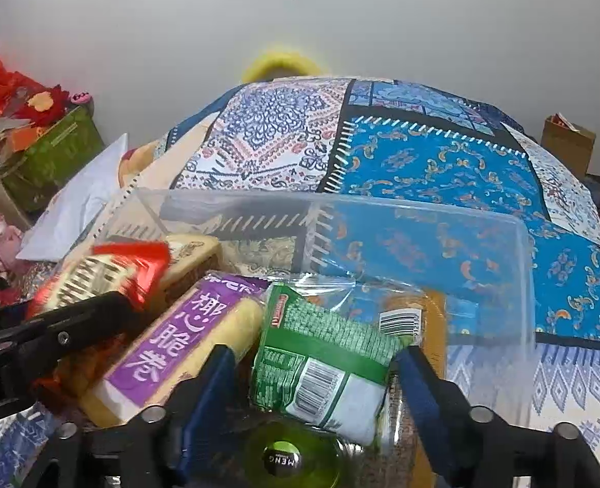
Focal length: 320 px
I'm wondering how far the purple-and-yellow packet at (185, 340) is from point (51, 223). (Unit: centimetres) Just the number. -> 87.2
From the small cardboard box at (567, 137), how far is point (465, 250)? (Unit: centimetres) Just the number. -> 103.3
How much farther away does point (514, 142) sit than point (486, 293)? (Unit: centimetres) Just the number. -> 14.9
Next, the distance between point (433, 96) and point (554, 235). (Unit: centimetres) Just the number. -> 29.5
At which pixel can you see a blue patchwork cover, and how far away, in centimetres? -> (452, 166), 28.9 centimetres
